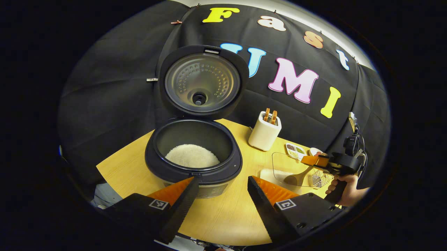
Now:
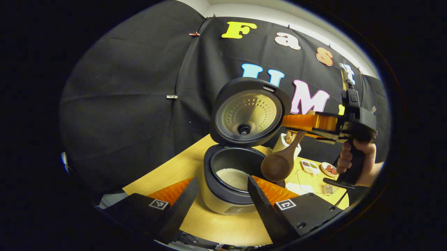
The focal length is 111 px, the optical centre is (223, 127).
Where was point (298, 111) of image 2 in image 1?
[282, 89]
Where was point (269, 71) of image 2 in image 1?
[249, 49]
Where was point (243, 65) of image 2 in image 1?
[222, 45]
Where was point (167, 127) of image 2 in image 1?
[148, 110]
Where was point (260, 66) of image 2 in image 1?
[240, 45]
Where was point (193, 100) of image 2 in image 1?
hidden
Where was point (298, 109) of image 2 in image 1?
[282, 87]
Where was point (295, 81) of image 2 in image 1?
[278, 58]
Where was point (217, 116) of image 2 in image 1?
[166, 85]
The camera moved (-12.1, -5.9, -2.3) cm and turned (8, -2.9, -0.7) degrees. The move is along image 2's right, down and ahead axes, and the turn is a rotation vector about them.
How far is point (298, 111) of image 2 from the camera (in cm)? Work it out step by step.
Match in image 1: (282, 89)
Lens distortion: too large to triangulate
Depth by eye ≈ 72.0 cm
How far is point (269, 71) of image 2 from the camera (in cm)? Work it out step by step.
Match in image 1: (249, 49)
Lens distortion: too large to triangulate
Depth by eye ≈ 70.0 cm
